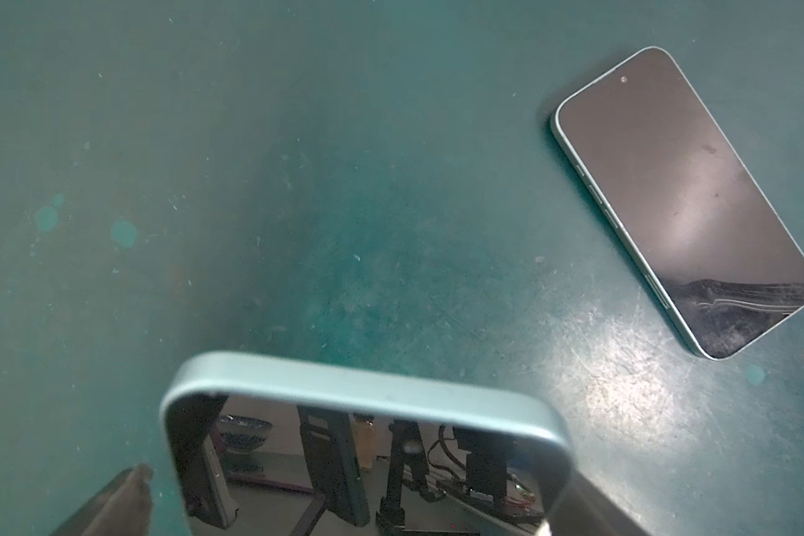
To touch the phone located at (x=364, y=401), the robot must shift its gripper 0cm to the right, 4cm up and 1cm back.
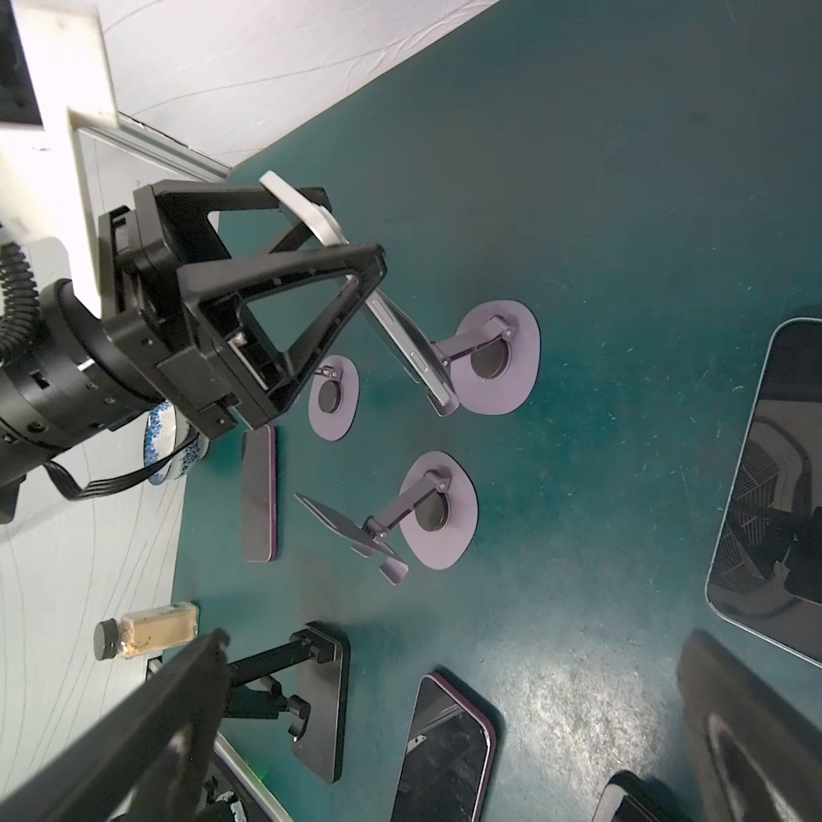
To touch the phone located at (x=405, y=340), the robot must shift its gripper 2cm to the left, 0cm up and 18cm forward.
